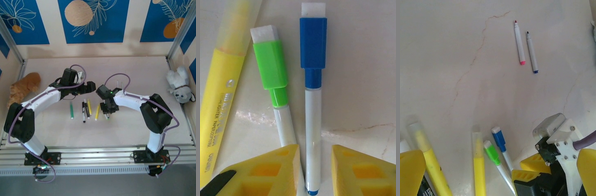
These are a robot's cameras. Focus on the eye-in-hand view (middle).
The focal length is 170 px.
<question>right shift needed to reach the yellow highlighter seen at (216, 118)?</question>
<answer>nope</answer>
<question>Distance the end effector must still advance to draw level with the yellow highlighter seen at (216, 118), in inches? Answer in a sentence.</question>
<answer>To be level with the yellow highlighter seen at (216, 118), the gripper must still advance 0.4 in.</answer>
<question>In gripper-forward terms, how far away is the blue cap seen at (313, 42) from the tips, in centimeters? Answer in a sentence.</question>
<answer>The forward offset of the blue cap seen at (313, 42) from the gripper's fingertips along the approach axis is 1.5 cm.</answer>
